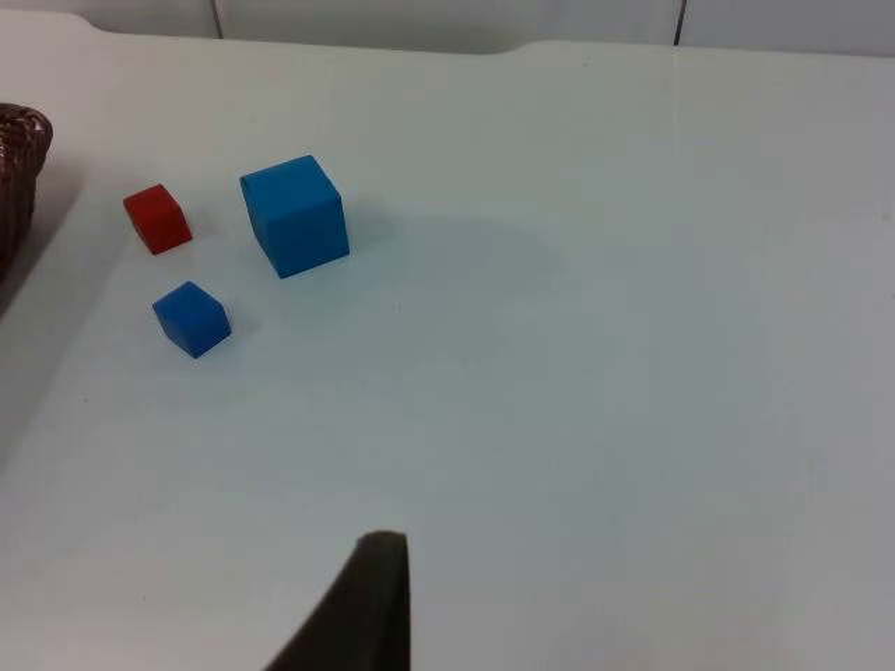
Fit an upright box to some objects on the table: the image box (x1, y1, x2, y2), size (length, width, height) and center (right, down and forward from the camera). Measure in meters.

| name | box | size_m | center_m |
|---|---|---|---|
| small blue cube | [152, 281, 231, 358] | [0.032, 0.032, 0.028] | [-0.151, -0.006, 0.506] |

